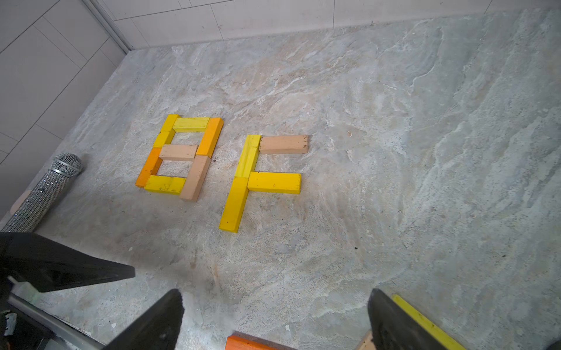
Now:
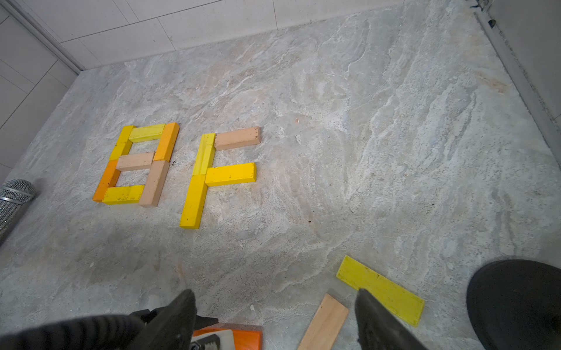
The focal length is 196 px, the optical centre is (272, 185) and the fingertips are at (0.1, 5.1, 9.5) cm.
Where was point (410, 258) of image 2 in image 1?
[471, 312]
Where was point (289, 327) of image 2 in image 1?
out of view
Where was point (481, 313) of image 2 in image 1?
out of view
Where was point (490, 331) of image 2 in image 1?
out of view
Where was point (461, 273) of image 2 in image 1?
[532, 342]
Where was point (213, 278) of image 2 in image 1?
[249, 287]
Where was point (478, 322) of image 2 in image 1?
out of view
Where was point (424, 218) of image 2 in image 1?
[492, 270]
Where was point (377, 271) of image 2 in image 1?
[429, 319]
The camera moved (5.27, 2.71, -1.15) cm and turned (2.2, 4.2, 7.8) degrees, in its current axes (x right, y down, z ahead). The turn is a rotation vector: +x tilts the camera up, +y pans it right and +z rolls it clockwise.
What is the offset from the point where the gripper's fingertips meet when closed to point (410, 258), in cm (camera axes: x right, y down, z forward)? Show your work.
Same point in image 1: (471, 312)
Lens distortion: small
Corrected for the turn = (471, 312) rotated by (-2.2, -4.2, -7.8) degrees = (462, 287)
Disparity in x = 462 - 410 = 52 px
Pixels from centre = 462 - 272 = 190 px
Depth = (focal length × move right - pixels from centre × move ahead) / disparity = (196 × 5.27 - 190 × (-1.15)) / 52 = (1032.92 - (-218.5)) / 52 = 1251.42 / 52 = 24.1 cm
Right of the camera ≈ 17.1 cm
Down from the camera ≈ 8.3 cm
From the fingertips = (right, down, depth) - fingertips = (17.1, 8.3, 24.1) - (0.1, 5.1, 9.5) = (17.0, 3.2, 14.6) cm
Is that point where the fingertips would close? no
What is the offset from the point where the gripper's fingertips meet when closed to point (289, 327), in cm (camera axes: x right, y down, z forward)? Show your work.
Same point in image 1: out of view, so can't triangulate
Depth by eye ≈ 24.4 cm
Right of the camera ≈ 2.1 cm
Down from the camera ≈ 16.5 cm
From the fingertips = (right, down, depth) - fingertips = (2.1, 16.5, 24.4) - (0.1, 5.1, 9.5) = (2.0, 11.4, 14.9) cm
Is that point where the fingertips would close? no
